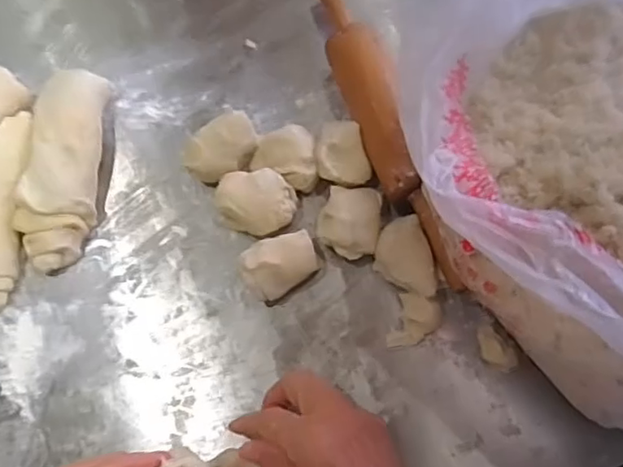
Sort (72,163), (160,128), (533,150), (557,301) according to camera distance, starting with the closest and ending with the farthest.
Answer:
1. (557,301)
2. (533,150)
3. (72,163)
4. (160,128)

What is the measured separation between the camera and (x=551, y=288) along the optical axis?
283 millimetres

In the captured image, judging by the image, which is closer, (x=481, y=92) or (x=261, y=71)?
(x=481, y=92)

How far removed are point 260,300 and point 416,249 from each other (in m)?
0.129

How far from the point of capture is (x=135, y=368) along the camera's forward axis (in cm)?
46.5

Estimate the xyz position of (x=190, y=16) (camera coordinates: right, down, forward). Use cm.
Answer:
(-11.5, -21.4, 60.2)

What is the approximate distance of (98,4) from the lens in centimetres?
61.2

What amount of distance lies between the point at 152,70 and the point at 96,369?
0.930 feet

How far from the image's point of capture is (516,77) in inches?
16.61

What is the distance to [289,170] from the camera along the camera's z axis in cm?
49.0

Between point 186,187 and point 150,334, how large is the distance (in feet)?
0.431

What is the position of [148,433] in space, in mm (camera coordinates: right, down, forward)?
(-117, 148, 442)

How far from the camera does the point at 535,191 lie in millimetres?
363

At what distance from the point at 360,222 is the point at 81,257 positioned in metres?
0.229

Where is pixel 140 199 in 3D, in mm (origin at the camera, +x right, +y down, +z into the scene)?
(-143, -28, 524)

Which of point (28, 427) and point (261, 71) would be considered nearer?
point (28, 427)

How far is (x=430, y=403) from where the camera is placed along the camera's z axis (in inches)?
17.01

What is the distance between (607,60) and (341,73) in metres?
0.225

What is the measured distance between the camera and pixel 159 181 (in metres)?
0.533

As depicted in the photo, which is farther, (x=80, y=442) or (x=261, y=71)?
(x=261, y=71)

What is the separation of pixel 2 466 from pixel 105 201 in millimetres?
215

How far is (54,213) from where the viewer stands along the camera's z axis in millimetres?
490

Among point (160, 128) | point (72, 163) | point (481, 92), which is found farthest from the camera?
point (160, 128)
